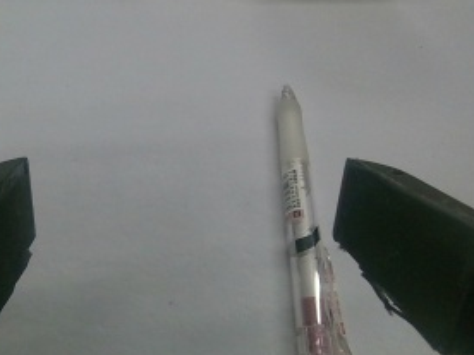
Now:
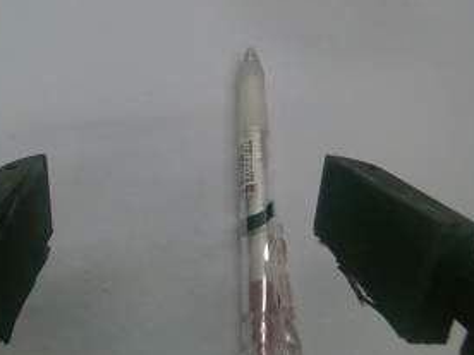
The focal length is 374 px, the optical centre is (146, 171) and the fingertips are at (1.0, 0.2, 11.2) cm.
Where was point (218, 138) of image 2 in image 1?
[260, 165]
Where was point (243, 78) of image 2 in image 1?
[281, 113]
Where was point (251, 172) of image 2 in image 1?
[297, 199]
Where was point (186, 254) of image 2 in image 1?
[240, 272]
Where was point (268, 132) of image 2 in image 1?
[309, 163]
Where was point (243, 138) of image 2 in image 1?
[286, 167]
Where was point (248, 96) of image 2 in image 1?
[288, 129]
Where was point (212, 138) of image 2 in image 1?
[255, 166]
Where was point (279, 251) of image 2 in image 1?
[326, 271]
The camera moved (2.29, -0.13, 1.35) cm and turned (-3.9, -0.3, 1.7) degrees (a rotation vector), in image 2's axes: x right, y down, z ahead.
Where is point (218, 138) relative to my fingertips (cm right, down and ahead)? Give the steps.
Same point in image 1: (260, 165)
Lens distortion: small
Without the rotation = (260, 165) rotated by (3.9, 0.3, -1.7) degrees = (262, 136)
Parallax in x = 262 - 218 = 44 px
Pixels from centre = 262 - 146 = 116 px
Depth = (focal length · move right - pixels from centre · move ahead) / parallax = (374 · 2.29 - 116 · 1.35) / 44 = (856.46 - 156.6) / 44 = 699.86 / 44 = 15.9 cm
Right of the camera = (x - centre x) · depth / focal length = (218 - 146) · 15.9 / 374 = 3.1 cm
Down from the camera = (y - centre y) · depth / focal length = (138 - 171) · 15.9 / 374 = -1.4 cm
From the fingertips = (right, down, depth) - fingertips = (3.1, -1.4, 15.9) - (1.0, 0.2, 11.2) = (2.1, -1.6, 4.7) cm
Would closing now pinch that exact spot? no
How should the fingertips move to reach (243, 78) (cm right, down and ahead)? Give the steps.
Same point in image 1: (281, 113)
Lens distortion: small
Without the rotation = (281, 113) rotated by (3.9, 0.3, -1.7) degrees = (283, 82)
Parallax in x = 283 - 243 = 40 px
Pixels from centre = 283 - 146 = 137 px
Depth = (focal length · move right - pixels from centre · move ahead) / parallax = (374 · 2.29 - 137 · 1.35) / 40 = (856.46 - 184.95) / 40 = 671.51 / 40 = 16.8 cm
Right of the camera = (x - centre x) · depth / focal length = (243 - 146) · 16.8 / 374 = 4.4 cm
Down from the camera = (y - centre y) · depth / focal length = (78 - 171) · 16.8 / 374 = -4.2 cm
From the fingertips = (right, down, depth) - fingertips = (4.4, -4.2, 16.8) - (1.0, 0.2, 11.2) = (3.4, -4.4, 5.6) cm
Would closing now pinch that exact spot? no
